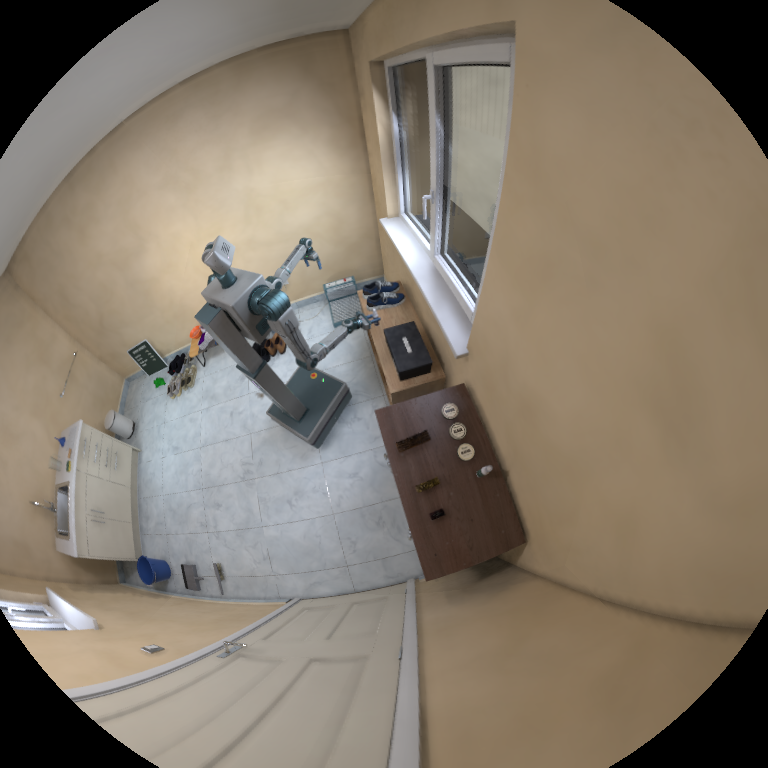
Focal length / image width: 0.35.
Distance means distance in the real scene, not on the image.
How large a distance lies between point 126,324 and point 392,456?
313.0 centimetres

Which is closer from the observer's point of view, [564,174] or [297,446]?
[564,174]

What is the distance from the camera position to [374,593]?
1.374m

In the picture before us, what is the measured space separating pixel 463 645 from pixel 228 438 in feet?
7.536

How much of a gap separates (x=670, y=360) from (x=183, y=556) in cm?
307.6

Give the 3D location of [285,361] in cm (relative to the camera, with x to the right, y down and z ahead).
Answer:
(-92.7, -21.2, 240.3)

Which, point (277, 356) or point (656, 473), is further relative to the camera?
point (277, 356)

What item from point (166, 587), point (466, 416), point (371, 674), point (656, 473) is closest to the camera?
point (656, 473)

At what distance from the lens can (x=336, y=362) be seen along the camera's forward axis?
2.337m

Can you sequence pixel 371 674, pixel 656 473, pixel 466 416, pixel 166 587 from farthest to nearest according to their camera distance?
pixel 166 587, pixel 466 416, pixel 371 674, pixel 656 473

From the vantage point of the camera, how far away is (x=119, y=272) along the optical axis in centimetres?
145.3

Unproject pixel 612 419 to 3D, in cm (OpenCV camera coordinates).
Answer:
(46.1, 7.2, 39.9)

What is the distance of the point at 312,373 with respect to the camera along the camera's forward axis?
200.1cm

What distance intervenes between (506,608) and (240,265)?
2917mm

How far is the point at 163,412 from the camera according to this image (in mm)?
2296

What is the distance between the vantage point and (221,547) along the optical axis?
1644 mm

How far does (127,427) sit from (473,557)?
3644 mm

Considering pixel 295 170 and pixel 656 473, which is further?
pixel 295 170

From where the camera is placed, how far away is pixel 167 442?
212.3cm

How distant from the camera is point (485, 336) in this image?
2.992 feet

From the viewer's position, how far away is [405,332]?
1571 mm

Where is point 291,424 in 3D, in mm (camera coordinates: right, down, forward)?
(-660, 289, 1822)

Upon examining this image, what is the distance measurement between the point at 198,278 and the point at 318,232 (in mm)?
1213
